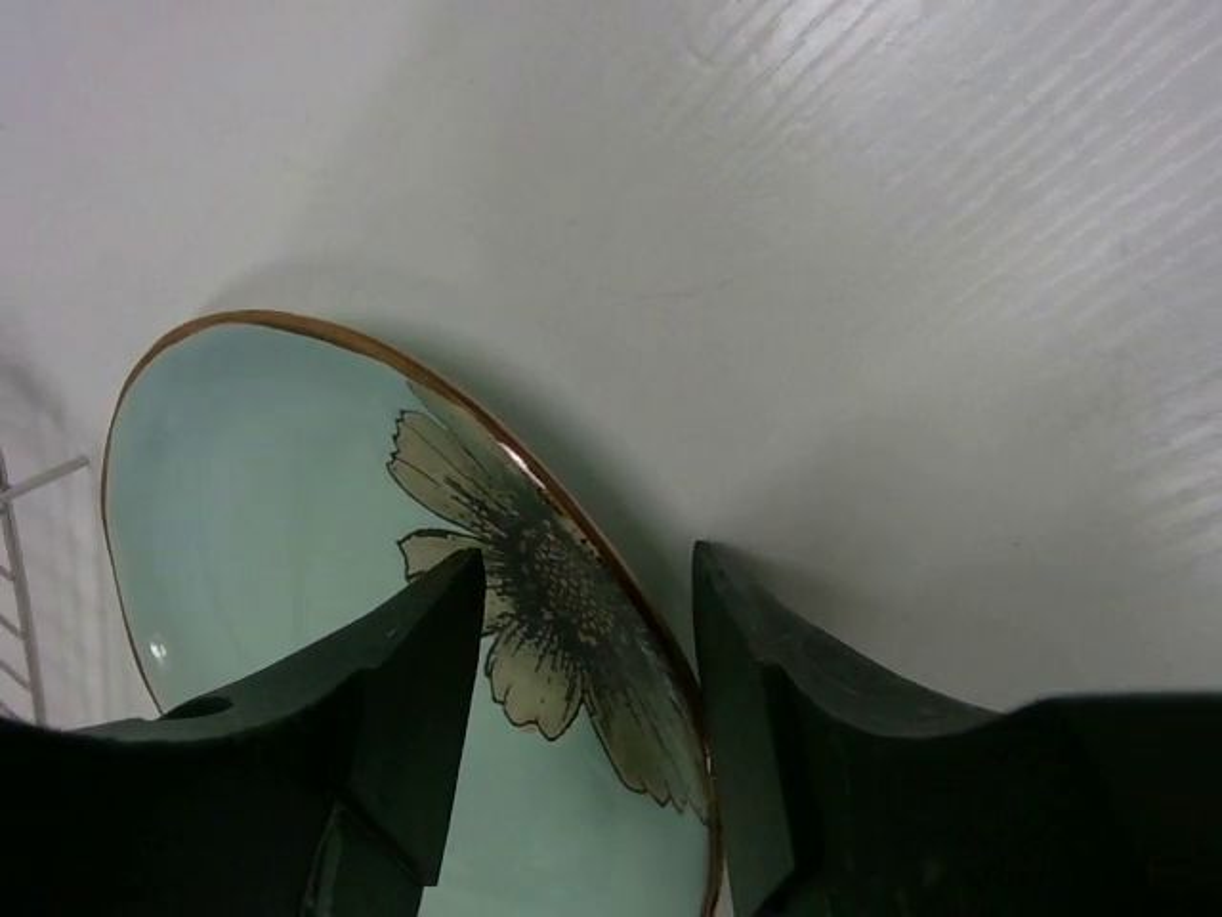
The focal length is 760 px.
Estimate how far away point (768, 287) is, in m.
0.125
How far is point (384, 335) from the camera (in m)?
0.170
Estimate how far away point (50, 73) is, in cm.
19.4
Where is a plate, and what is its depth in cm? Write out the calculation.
Pixel: (294, 469)
Opposite edges: (120, 399), (718, 871)
Apparent size = sqrt((718 - 120)^2 + (871 - 399)^2) = 762 px
Real size ≈ 18.5 cm
Depth = focal length * real size / apparent size = 760 * 18.5 / 762 = 18.5 cm
